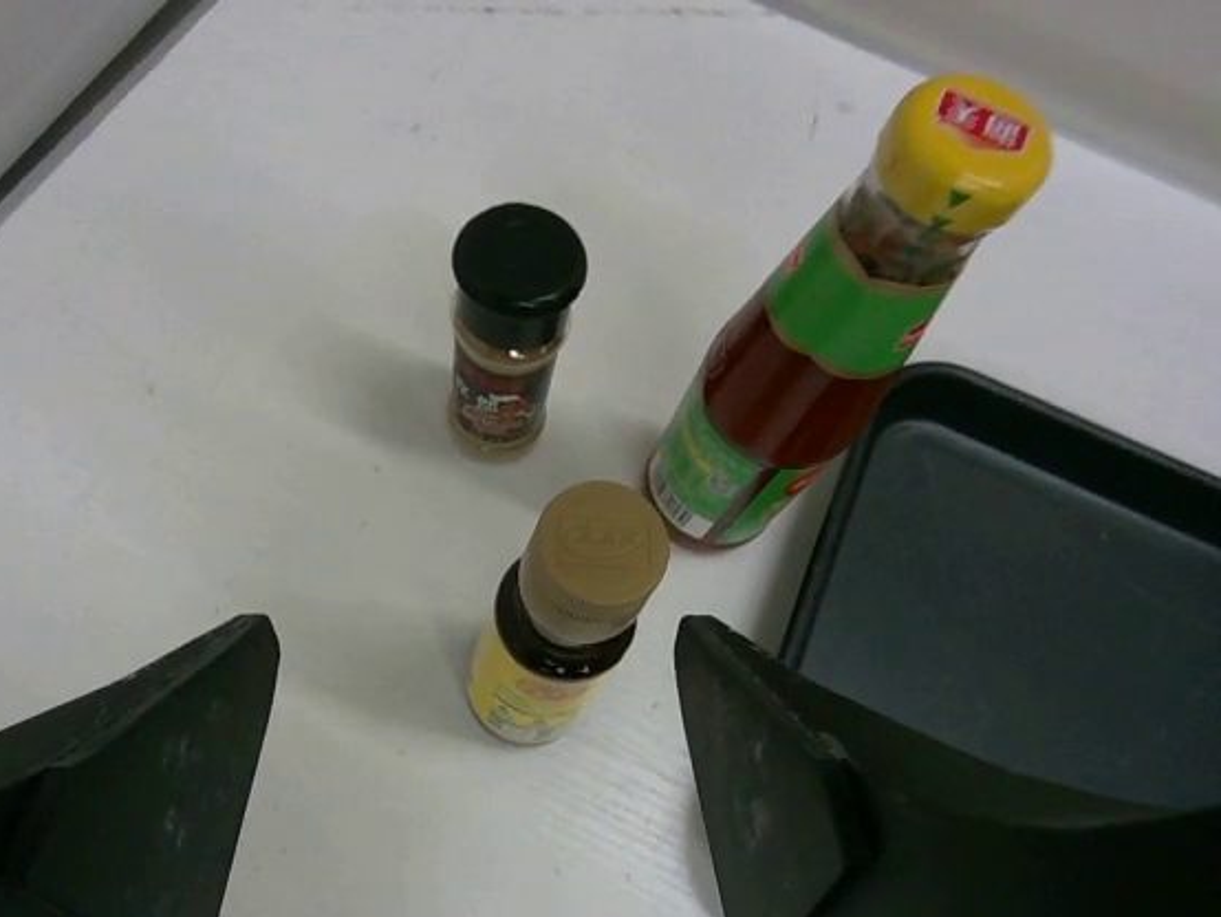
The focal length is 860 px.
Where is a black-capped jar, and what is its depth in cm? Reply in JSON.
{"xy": [519, 259], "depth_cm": 25.6}
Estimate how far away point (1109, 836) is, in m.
0.044
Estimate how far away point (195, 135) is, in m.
0.394
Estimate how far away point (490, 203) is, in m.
0.393
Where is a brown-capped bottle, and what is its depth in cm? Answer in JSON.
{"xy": [587, 574], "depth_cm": 17.3}
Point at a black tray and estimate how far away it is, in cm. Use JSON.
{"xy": [1012, 585], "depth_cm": 34.7}
